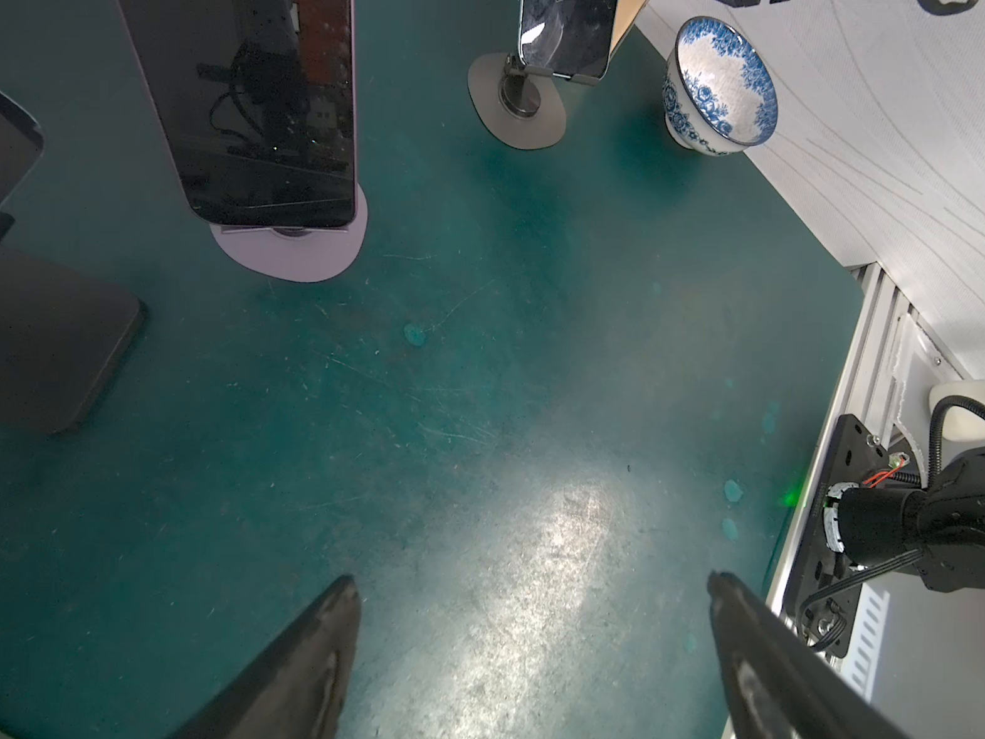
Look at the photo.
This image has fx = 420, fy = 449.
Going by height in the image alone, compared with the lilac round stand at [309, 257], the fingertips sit lower.
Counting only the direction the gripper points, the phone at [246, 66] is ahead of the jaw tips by 0.127 metres.
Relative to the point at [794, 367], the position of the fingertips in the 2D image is lower.
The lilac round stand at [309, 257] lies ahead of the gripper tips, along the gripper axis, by 0.196 metres.
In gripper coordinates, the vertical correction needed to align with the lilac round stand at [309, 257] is 0.025 metres up.
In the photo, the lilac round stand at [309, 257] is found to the left of the gripper.
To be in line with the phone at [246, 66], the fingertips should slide 0.106 metres left.
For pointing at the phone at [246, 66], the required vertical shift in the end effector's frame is up.
